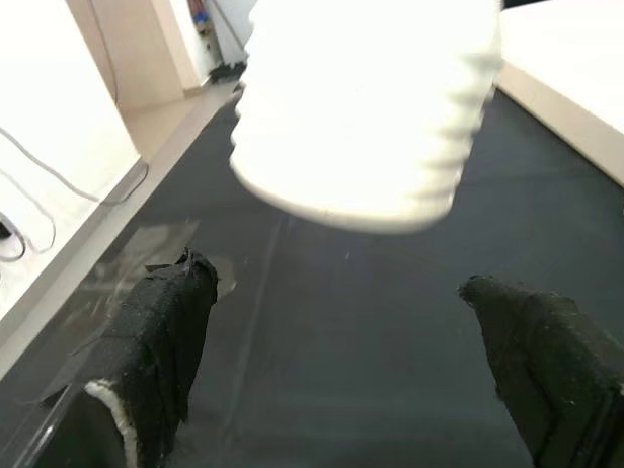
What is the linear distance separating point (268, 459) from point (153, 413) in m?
0.158

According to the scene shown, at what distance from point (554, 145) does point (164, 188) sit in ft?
1.384

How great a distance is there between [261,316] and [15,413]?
0.170 meters

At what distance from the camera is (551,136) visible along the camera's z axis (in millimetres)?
402

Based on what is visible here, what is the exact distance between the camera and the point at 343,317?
27.4 centimetres

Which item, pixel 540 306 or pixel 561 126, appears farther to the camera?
pixel 561 126

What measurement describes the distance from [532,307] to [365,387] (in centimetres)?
16.5

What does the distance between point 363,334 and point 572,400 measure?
196mm

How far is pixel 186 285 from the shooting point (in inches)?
3.24

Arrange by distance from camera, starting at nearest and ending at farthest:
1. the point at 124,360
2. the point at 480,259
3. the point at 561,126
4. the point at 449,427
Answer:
1. the point at 124,360
2. the point at 449,427
3. the point at 480,259
4. the point at 561,126

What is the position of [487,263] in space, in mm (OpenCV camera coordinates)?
(125, 21, 291)

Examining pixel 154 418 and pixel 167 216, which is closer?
pixel 154 418

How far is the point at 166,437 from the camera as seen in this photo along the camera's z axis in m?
0.070

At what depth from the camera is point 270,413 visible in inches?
8.74

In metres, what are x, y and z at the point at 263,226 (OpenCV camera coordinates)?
(-0.046, -0.007, 0.390)

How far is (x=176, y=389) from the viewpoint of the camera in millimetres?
74

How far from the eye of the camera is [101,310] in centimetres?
33.5

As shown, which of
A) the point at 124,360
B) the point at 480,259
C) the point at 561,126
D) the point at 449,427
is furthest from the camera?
the point at 561,126

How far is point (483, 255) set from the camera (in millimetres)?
299

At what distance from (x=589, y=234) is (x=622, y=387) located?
271mm

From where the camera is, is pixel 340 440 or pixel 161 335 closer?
pixel 161 335

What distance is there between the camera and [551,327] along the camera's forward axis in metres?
0.071

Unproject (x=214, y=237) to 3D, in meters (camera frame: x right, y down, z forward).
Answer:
(-0.091, 0.003, 0.385)
